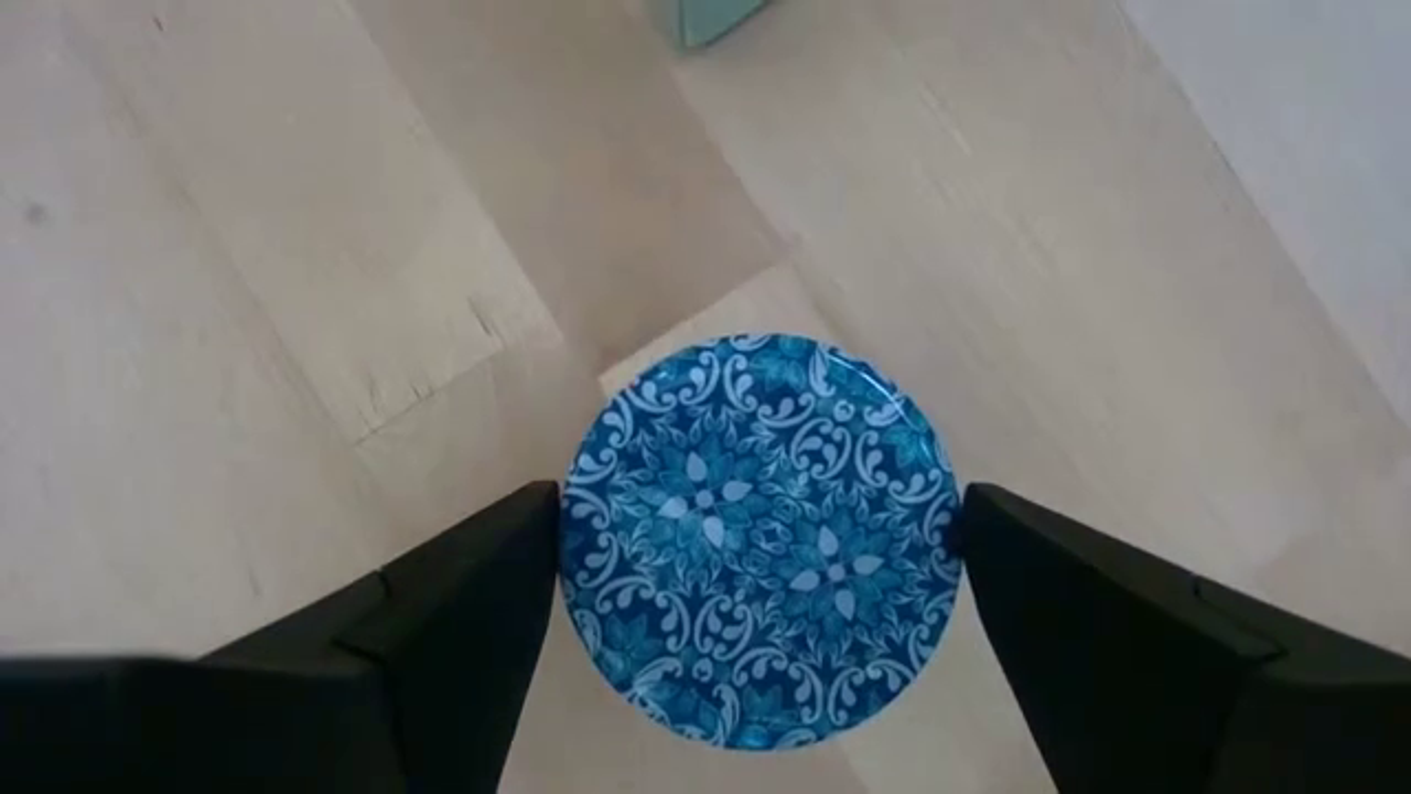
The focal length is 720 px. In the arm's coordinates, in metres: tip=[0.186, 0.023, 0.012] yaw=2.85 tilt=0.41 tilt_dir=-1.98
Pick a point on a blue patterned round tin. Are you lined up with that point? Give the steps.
Blue patterned round tin: at (761, 530)
Going straight down, the gripper lands at: (771, 513)
Gap right in the image ≈ -0.003 m
Gap up in the image ≈ -0.002 m
Image right, in the arm's axes = (cos(yaw), sin(yaw)) = (cos(2.85), sin(2.85)) = (-0.958, 0.287)
Image up, in the arm's axes = (-sin(yaw), cos(yaw)) = (-0.287, -0.958)
Move = gap right × image right + gap up × image up = -0.003 × (-0.958, 0.287) + (-0.002) × (-0.287, -0.958) = (0.003, 0.001) m
Target = tip + move = (0.186, 0.023) + (0.003, 0.001) = (0.189, 0.024) m
Distance to move = √(0.003² + 0.001²) = 0.003 m
Lined up (within 0.02 m)? 0.003 < 0.02, so yes
